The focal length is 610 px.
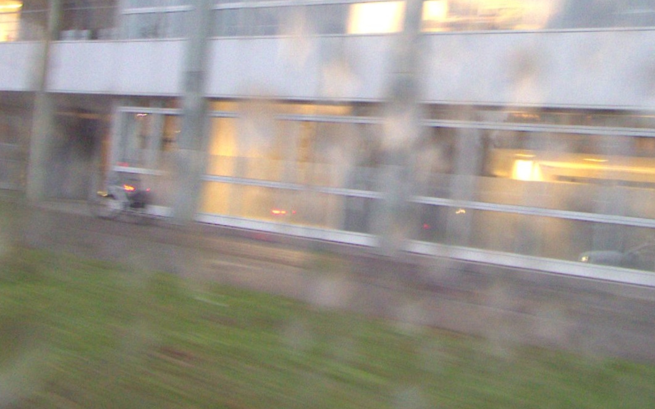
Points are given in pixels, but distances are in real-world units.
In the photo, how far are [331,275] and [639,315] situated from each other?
13.9 ft

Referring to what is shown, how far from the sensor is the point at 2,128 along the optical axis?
28.0m

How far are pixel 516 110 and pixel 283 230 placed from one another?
18.2 ft

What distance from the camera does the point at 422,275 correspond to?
9.59 metres

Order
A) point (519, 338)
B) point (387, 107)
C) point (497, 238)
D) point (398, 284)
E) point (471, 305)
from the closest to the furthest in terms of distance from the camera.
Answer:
1. point (519, 338)
2. point (471, 305)
3. point (398, 284)
4. point (497, 238)
5. point (387, 107)

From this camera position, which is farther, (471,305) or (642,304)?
(642,304)

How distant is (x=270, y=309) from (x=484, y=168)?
11.7 m

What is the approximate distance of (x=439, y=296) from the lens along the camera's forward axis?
301 inches

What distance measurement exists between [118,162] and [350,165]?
6694 mm

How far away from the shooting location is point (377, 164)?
13.8 meters

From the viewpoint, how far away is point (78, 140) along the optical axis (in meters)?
20.6

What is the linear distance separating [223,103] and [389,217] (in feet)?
18.1

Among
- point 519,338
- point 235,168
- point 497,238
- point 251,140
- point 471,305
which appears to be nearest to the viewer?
point 519,338

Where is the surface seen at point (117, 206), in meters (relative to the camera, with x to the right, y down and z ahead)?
(-5.14, 0.05, 16.09)

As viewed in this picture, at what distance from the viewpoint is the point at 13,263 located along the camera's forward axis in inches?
263

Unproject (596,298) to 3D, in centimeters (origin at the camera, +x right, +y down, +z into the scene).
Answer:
(417, 140, 896)

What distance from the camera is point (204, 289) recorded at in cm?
664

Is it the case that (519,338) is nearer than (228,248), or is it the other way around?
(519,338)

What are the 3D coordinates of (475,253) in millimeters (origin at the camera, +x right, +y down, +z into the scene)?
(2752, 879, 11034)

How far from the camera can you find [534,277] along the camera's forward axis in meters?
10.1

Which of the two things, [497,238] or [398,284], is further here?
[497,238]

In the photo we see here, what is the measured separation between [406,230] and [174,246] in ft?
13.8

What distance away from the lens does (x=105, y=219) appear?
15.4 m
